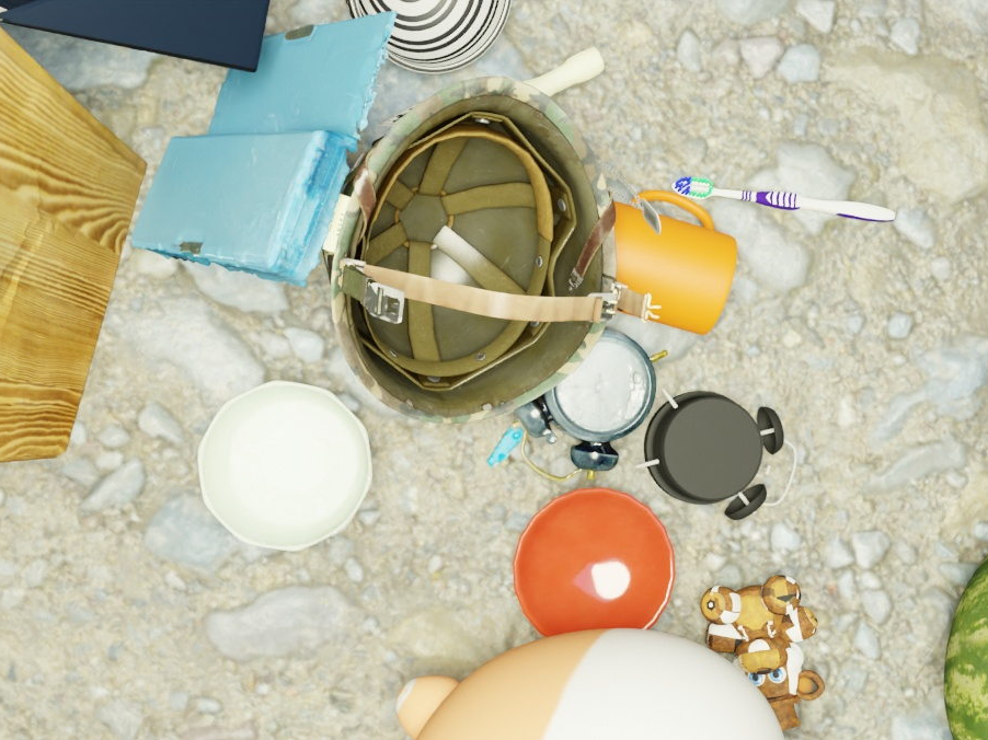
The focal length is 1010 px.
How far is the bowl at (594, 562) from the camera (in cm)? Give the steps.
Edge pixels: (512, 562), (675, 562)
Real size ≈ 12.3 cm
Size in pixels = 675 − 512 = 163 px
Depth = focal length × real size ÷ size in pixels = 1010 × 12.3 ÷ 163 = 76.2 cm
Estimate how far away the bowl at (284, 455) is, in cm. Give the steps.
Edge pixels: (196, 465), (372, 465)
Real size ≈ 12.5 cm
Size in pixels = 372 − 196 = 176 px
Depth = focal length × real size ÷ size in pixels = 1010 × 12.5 ÷ 176 = 71.7 cm
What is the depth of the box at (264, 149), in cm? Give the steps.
Edge pixels: (385, 12), (289, 283)
Real size ≈ 18.6 cm
Size in pixels = √((385 − 289)² + (283 − 12)²) = 288 px
Depth = focal length × real size ÷ size in pixels = 1010 × 18.6 ÷ 288 = 65.2 cm
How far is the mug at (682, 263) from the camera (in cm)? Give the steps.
Edge pixels: (676, 193), (676, 328)
Real size ≈ 10.2 cm
Size in pixels = 328 − 193 = 135 px
Depth = focal length × real size ÷ size in pixels = 1010 × 10.2 ÷ 135 = 76.3 cm
